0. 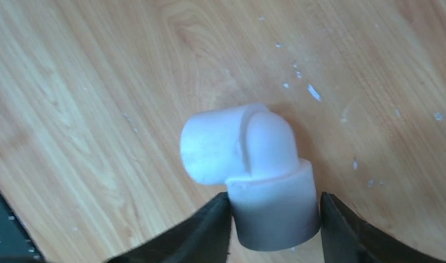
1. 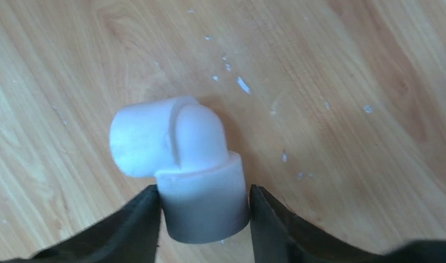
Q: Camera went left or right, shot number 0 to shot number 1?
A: right
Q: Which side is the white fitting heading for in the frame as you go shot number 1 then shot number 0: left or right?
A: right
